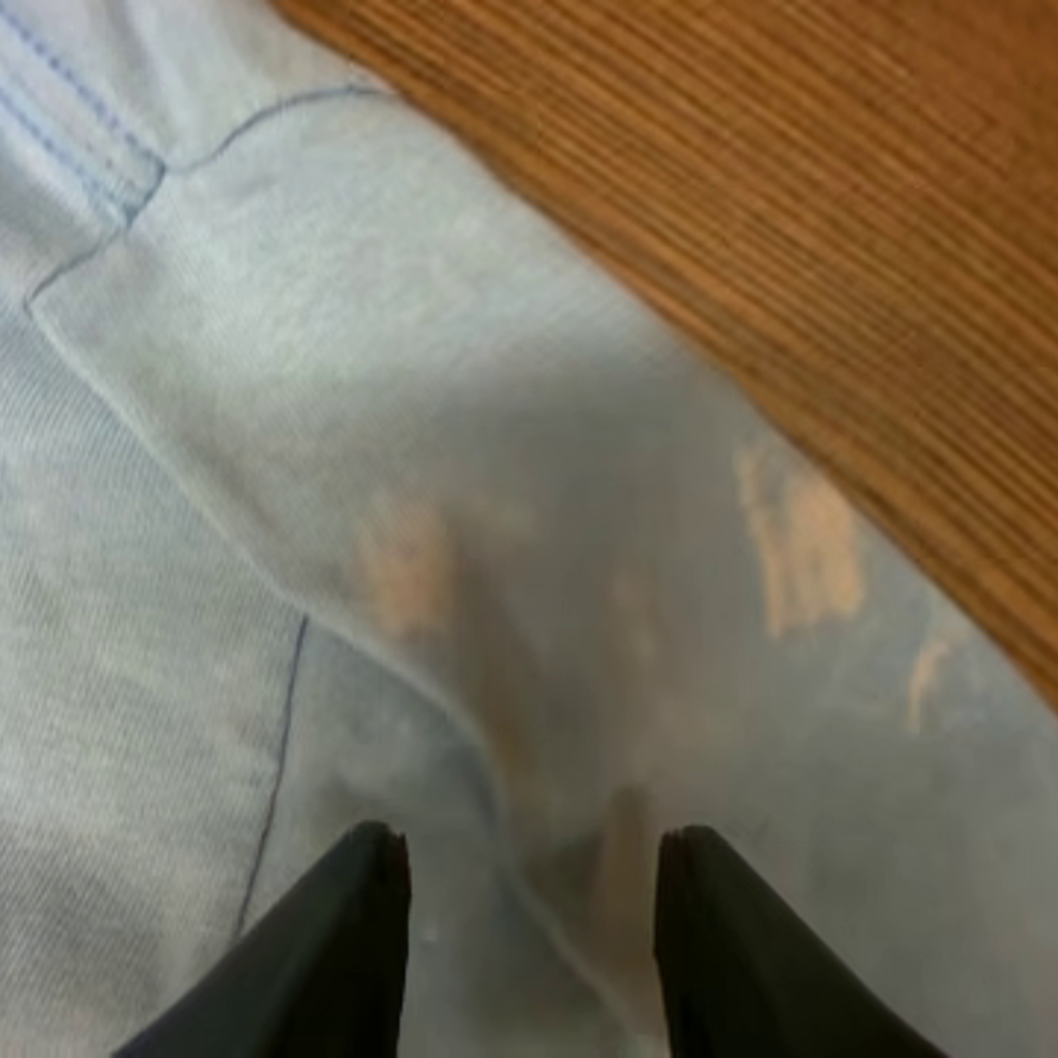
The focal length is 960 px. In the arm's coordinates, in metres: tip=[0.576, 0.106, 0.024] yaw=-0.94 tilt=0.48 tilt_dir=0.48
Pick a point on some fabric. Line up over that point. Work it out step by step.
Fabric: pixel (195, 518)
Going straight down, the gripper lands at: (514, 817)
Offset right in the image ≈ -0.040 m
Offset up in the image ≈ 0.037 m
Image right, in the arm's axes = (cos(yaw), sin(yaw)) = (cos(-0.94), sin(-0.94)) = (0.590, -0.808)
Image up, in the arm's axes = (-sin(yaw), cos(yaw)) = (0.808, 0.590)
Move = offset right · image right + offset up · image up = -0.040 · (0.590, -0.808) + 0.037 · (0.808, 0.590) = (0.006, 0.054) m
Target = tip + move = (0.576, 0.106) + (0.006, 0.054) = (0.582, 0.160) m
Length of the move = √(0.006² + 0.054²) = 0.054 m
Already lined up (within 0.02 m)? 0.054 ≥ 0.02, so no
